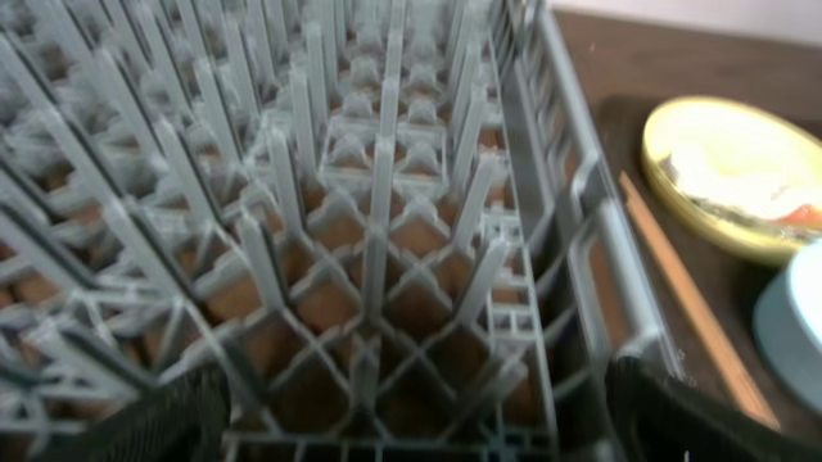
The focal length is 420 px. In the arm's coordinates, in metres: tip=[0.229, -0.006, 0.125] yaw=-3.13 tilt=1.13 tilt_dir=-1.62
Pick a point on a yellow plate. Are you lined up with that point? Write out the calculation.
Yellow plate: pixel (749, 146)
Spot straight below the gripper: below the picture
Error right in the picture ≈ 0.333 m
Error up in the picture ≈ 0.272 m
Picture right, in the arm's axes = (cos(yaw), sin(yaw)) = (cos(-3.13), sin(-3.13)) = (-1.000, -0.012)
Picture up, in the arm's axes = (-sin(yaw), cos(yaw)) = (0.012, -1.000)
Move = error right × picture right + error up × picture up = 0.333 × (-1.000, -0.012) + 0.272 × (0.012, -1.000) = (-0.330, -0.276) m
New position = tip + move = (0.229, -0.006) + (-0.330, -0.276) = (-0.101, -0.282) m
Length of the move = √((-0.330)² + (-0.276)²) = 0.430 m
Lined up (within 0.02 m)? 0.430 ≥ 0.02, so no
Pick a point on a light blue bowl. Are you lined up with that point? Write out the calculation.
Light blue bowl: pixel (789, 306)
Spot straight below the gripper: below the picture
Error right in the picture ≈ 0.242 m
Error up in the picture ≈ 0.087 m
Picture right, in the arm's axes = (cos(yaw), sin(yaw)) = (cos(-3.13), sin(-3.13)) = (-1.000, -0.012)
Picture up, in the arm's axes = (-sin(yaw), cos(yaw)) = (0.012, -1.000)
Move = error right × picture right + error up × picture up = 0.242 × (-1.000, -0.012) + 0.087 × (0.012, -1.000) = (-0.241, -0.090) m
New position = tip + move = (0.229, -0.006) + (-0.241, -0.090) = (-0.012, -0.096) m
Length of the move = √((-0.241)² + (-0.090)²) = 0.257 m
Lined up (within 0.02 m)? 0.257 ≥ 0.02, so no
